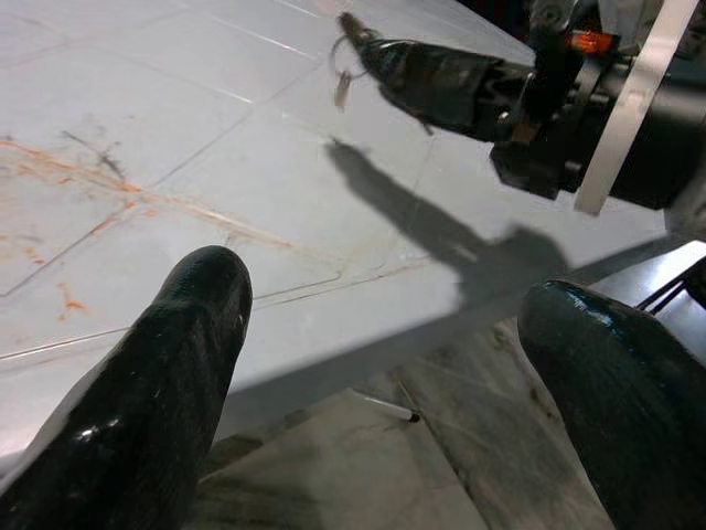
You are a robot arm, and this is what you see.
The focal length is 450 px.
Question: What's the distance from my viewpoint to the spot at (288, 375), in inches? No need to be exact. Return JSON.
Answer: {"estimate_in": 6}

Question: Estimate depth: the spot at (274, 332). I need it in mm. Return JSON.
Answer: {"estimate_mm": 165}

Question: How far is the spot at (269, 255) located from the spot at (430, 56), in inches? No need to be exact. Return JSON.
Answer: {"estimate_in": 4}

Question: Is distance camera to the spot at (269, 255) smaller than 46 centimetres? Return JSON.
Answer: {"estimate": true}

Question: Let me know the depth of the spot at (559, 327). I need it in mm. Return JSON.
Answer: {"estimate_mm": 88}

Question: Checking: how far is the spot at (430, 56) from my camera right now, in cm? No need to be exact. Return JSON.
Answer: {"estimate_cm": 18}

